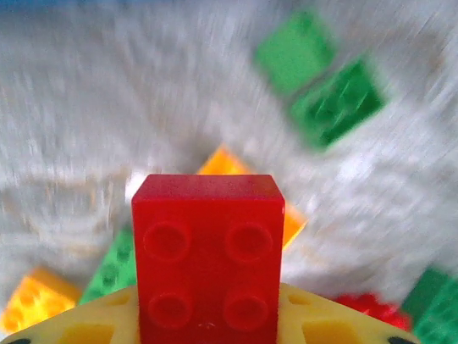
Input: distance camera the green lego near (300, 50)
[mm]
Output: Depth: 171 millimeters.
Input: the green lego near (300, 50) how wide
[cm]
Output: It's about 3.2 centimeters across.
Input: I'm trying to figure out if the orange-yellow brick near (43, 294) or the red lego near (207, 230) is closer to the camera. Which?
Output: The red lego, it seems.
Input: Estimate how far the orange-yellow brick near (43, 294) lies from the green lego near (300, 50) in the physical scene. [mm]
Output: Estimated: 187 millimeters.
